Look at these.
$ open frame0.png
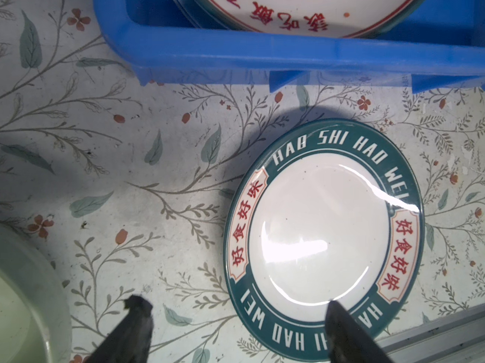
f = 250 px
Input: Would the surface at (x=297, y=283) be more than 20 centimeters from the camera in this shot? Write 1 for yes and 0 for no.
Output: 1
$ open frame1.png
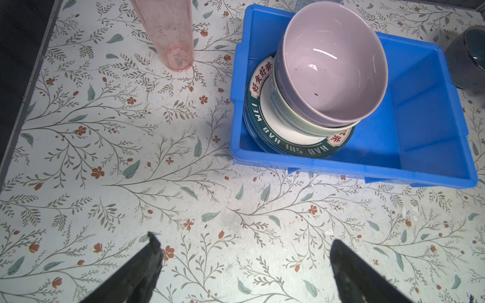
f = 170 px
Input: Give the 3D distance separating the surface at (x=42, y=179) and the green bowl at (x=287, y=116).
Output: approx. 37.8 centimeters
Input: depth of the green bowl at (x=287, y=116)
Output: approx. 24.0 centimeters
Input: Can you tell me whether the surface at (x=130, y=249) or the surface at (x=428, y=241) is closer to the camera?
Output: the surface at (x=130, y=249)
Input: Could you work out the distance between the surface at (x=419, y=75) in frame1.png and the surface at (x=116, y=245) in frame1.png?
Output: approx. 60.0 centimeters
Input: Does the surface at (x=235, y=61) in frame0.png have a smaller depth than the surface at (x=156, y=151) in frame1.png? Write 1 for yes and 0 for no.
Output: 1
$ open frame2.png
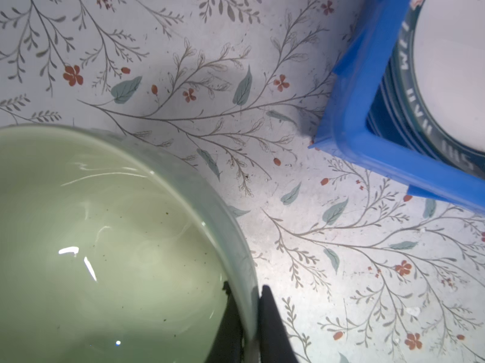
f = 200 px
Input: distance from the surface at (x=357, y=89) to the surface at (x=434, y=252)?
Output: approx. 20.0 centimeters
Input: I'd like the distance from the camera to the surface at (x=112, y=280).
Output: approx. 13.9 centimeters
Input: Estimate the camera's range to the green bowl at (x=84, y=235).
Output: approx. 12.9 centimeters
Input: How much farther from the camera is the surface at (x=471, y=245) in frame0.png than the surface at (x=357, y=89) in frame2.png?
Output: 21.0 centimeters
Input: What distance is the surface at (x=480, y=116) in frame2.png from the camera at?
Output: approx. 15.2 centimeters
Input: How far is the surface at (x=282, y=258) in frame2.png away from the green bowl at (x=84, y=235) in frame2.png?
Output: approx. 16.1 centimeters
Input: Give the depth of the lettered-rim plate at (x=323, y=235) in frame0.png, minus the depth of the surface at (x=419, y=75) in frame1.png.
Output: -9.3 centimeters
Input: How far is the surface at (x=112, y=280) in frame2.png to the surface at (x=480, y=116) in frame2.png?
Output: approx. 29.3 centimeters
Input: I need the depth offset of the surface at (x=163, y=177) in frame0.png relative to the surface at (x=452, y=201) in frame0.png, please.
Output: approx. -9.3 centimeters
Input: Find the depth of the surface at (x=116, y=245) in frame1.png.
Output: approx. 25.7 centimeters
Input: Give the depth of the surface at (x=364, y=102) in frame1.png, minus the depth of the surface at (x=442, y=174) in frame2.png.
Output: 13.7 centimeters
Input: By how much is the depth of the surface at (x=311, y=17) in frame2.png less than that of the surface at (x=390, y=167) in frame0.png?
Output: 5.6 centimeters
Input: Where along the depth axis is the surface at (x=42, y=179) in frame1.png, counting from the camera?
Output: approx. 26.7 centimeters
